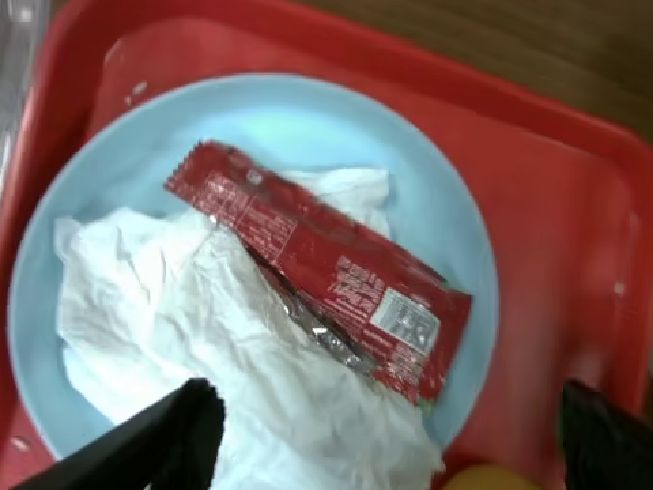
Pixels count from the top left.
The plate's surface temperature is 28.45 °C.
From the tips of the fingers, how far forward along the approach axis is the red sauce packet near (321, 259)? In m, please. No need to be exact. 0.09
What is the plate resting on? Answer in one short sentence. The plate is resting on a red tray.
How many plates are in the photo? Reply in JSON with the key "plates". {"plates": 1}
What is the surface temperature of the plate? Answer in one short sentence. The plate's surface temperature is 28.45 °C.
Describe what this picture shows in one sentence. A red wrapper and a crumpled white napkin lie on a light blue plate on a red tray, with dark gripper fingers at the bottom of the view.
